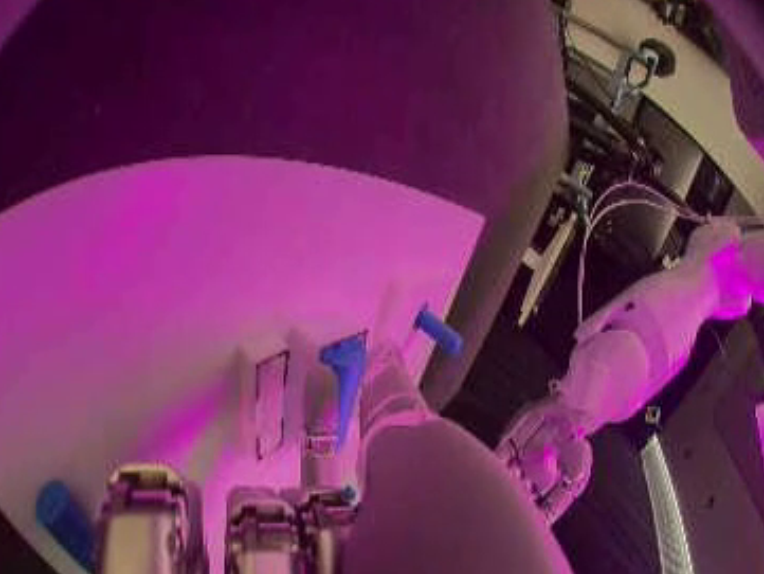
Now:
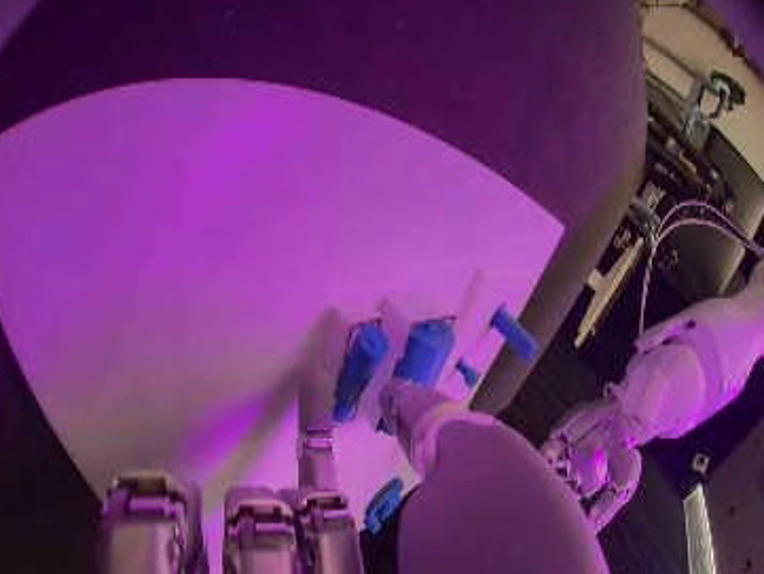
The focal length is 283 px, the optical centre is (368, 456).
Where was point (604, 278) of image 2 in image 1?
[540, 256]
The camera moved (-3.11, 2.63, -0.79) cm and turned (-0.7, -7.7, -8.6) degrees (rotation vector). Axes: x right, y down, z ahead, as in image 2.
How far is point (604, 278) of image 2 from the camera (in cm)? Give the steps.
Match in image 1: (540, 256)
Lens distortion: too large to triangulate
Estimated depth ≈ 100.3 cm
